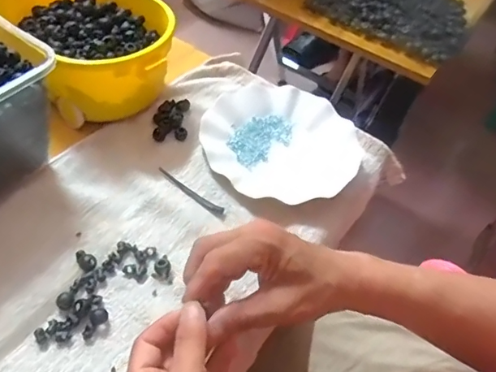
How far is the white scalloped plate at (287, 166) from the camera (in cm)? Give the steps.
Edges: (200, 143), (360, 144)
True size ~ 18.9 cm
Apparent size = sqrt((360 - 200)**2 + (144 - 143)**2) = 160 px
Focal length ~ 480 px
Distance from the camera = focal length * true size / apparent size = 480 * 18.9 / 160 = 56.7 cm
